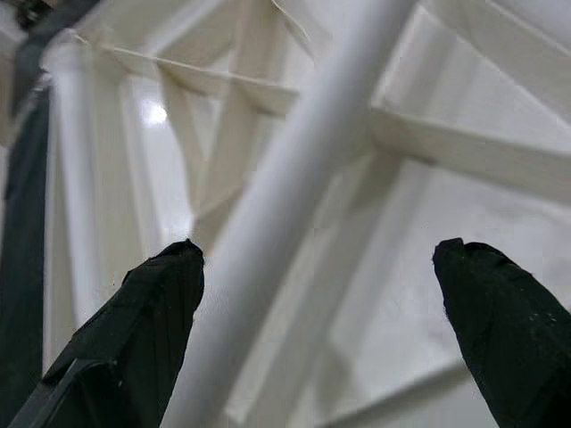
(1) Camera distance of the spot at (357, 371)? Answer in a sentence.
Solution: It's about 15.0 cm away.
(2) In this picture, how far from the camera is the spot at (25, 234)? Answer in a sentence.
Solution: I'd estimate 33.1 cm.
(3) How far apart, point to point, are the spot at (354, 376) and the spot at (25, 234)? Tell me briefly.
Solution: Roughly 32.7 cm.
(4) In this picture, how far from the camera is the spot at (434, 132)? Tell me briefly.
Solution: 15.2 cm or so.
